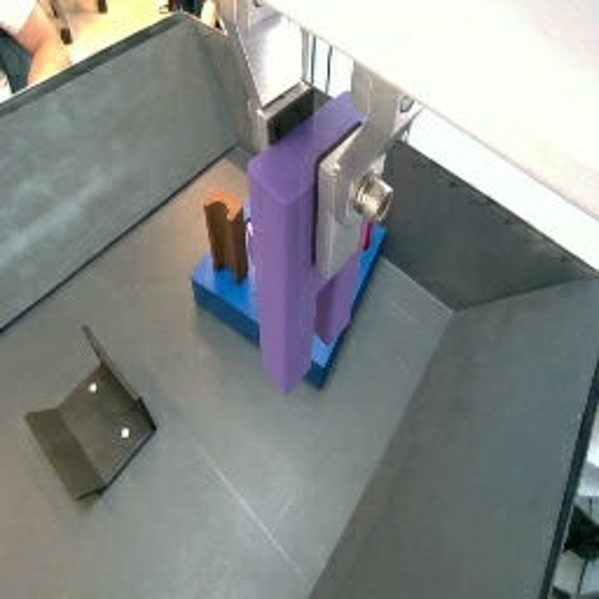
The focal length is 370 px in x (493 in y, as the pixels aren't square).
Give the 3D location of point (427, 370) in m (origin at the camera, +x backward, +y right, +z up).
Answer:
(-0.542, 0.200, -0.080)

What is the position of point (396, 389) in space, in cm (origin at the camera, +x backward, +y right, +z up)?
(-53.0, 15.1, -9.8)

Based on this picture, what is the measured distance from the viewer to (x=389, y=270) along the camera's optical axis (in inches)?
24.93

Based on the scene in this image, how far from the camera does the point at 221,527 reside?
0.438 metres

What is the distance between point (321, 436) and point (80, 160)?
524 mm

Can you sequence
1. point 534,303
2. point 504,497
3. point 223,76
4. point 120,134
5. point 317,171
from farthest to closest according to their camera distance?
point 223,76 → point 120,134 → point 534,303 → point 504,497 → point 317,171

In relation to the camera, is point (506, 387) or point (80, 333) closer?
point (506, 387)

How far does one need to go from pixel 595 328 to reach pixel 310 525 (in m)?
0.364

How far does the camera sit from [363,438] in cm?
49.5

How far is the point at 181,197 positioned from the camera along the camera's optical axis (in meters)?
0.701

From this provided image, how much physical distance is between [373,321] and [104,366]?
1.338 feet

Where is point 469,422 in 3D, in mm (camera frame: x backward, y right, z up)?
(-422, 205, -107)

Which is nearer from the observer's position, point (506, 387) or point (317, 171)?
point (317, 171)

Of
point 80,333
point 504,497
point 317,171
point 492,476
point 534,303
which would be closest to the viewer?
point 317,171

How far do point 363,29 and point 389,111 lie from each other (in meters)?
0.023

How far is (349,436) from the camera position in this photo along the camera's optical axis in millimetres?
496

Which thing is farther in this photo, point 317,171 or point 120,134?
point 120,134

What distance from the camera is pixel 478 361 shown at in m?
0.479

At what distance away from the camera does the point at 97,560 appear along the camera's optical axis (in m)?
0.417

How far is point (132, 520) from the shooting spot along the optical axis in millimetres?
438

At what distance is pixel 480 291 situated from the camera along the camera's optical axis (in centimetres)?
55.6

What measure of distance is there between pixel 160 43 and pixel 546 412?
762 mm

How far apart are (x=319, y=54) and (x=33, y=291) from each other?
57.7 cm
